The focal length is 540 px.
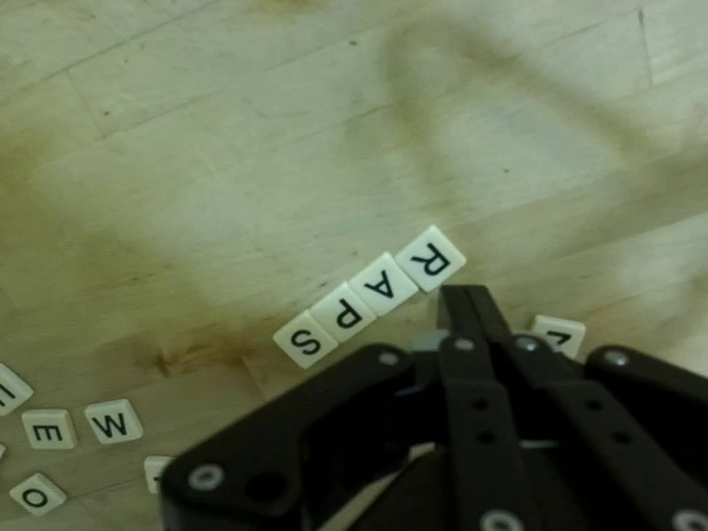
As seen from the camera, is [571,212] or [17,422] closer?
[571,212]

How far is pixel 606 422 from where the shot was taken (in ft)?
0.300

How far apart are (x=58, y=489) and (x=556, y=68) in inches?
10.63

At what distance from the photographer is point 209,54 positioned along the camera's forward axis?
17.0 centimetres

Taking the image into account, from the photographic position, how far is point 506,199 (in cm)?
18.3

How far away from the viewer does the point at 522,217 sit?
18.5 centimetres

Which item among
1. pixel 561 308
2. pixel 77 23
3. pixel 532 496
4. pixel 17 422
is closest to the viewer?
pixel 532 496

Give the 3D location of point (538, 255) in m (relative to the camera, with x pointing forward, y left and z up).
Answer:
(0.190, -0.065, 0.004)

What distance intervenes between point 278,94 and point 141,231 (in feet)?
0.233

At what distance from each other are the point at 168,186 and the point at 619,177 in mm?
152

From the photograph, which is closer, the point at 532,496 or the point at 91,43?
the point at 532,496

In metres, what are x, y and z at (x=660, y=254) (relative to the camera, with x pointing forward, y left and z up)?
(0.187, -0.107, 0.004)

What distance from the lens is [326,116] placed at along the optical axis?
17.5 cm

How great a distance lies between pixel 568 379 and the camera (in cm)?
10.8

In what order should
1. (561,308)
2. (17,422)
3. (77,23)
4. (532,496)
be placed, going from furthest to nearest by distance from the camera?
(17,422)
(561,308)
(77,23)
(532,496)

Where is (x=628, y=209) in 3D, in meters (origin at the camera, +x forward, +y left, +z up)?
(0.181, -0.093, 0.019)

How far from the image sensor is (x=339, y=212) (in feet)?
0.619

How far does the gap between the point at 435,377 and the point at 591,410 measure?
0.121 feet

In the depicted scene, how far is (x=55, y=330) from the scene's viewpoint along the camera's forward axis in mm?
216

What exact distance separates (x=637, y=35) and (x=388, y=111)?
0.252 feet

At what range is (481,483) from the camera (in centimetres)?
7.5

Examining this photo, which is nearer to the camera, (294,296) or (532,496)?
(532,496)

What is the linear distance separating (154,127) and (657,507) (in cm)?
17.1
